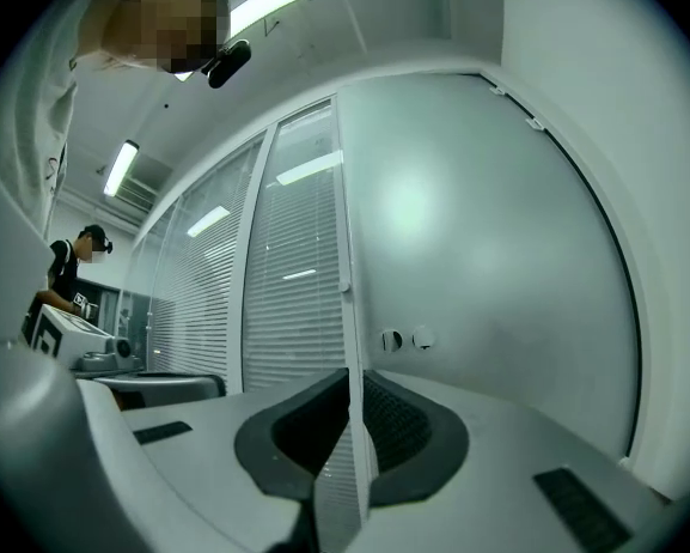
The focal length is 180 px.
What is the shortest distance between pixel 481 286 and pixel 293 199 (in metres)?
0.65

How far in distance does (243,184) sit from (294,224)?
53.3 cm

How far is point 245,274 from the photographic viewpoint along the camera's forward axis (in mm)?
620

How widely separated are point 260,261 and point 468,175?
2.314ft

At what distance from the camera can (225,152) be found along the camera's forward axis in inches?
43.90

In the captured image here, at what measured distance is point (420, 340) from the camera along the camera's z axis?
32.2 cm

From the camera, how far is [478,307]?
305 millimetres

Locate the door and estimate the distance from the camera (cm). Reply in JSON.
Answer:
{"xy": [480, 247], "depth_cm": 33.6}

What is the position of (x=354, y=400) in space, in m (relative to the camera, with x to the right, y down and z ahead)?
(0.021, 0.287, 0.370)

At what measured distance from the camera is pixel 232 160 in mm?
1018

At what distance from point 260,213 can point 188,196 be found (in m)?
1.18

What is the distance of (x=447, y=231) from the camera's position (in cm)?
36.7

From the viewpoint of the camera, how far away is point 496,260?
1.043 feet

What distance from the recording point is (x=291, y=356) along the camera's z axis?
47.2 cm

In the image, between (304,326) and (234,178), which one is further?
(234,178)

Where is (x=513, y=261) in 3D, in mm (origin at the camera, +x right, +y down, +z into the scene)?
(366, -34, 305)

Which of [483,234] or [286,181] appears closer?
[483,234]
